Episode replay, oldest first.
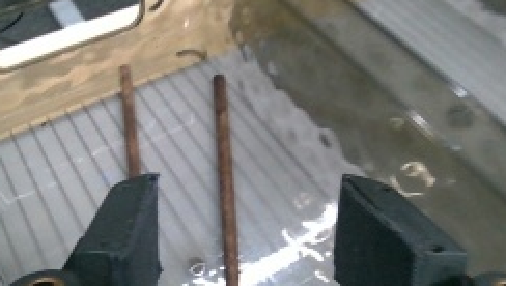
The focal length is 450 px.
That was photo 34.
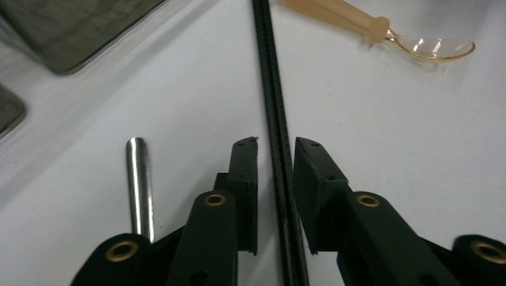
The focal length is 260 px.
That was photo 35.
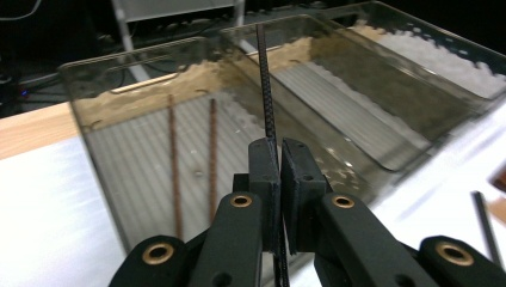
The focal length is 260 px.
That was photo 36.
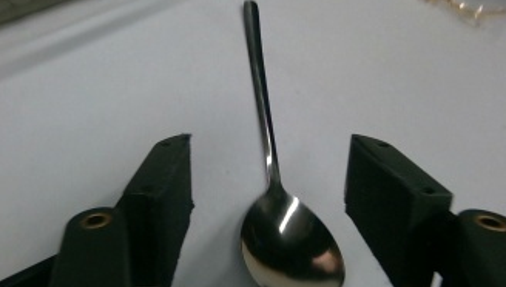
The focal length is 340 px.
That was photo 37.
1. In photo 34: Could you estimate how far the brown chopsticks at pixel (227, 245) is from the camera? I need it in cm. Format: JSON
{"value_cm": 20.0}
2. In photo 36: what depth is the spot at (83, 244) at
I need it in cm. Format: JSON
{"value_cm": 21.0}
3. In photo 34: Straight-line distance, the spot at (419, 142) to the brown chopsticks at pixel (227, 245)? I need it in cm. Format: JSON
{"value_cm": 9.1}
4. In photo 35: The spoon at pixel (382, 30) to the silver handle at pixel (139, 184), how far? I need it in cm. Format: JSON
{"value_cm": 17.6}
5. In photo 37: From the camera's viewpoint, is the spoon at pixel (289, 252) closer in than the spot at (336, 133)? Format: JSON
{"value": true}
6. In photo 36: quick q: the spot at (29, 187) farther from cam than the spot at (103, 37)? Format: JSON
{"value": false}
